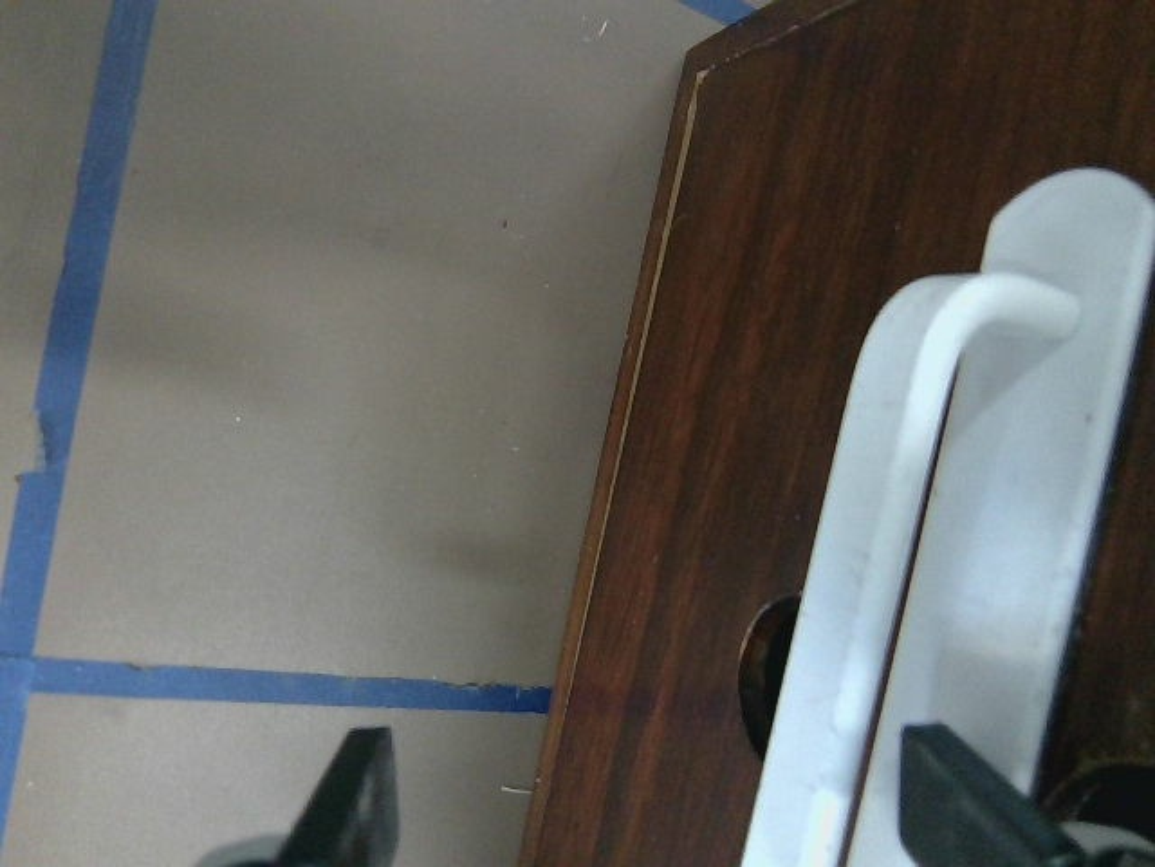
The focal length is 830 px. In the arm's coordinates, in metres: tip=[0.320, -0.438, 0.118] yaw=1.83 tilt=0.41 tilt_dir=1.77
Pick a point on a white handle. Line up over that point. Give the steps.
White handle: pixel (1069, 244)
Going straight down, the gripper lands at: (644, 742)
Error right in the picture ≈ 0.054 m
Error up in the picture ≈ 0.091 m
Picture right, in the arm's axes = (cos(yaw), sin(yaw)) = (cos(1.83), sin(1.83)) = (-0.256, 0.967)
Picture up, in the arm's axes = (-sin(yaw), cos(yaw)) = (-0.967, -0.256)
Move = error right * picture right + error up * picture up = 0.054 * (-0.256, 0.967) + 0.091 * (-0.967, -0.256) = (-0.102, 0.029) m
Goal = tip + move = (0.320, -0.438) + (-0.102, 0.029) = (0.218, -0.409) m
Distance to move = sqrt((-0.102)^2 + 0.029^2) = 0.106 m
Lined up before the move (within 0.02 m)? 0.106 >= 0.02, so no
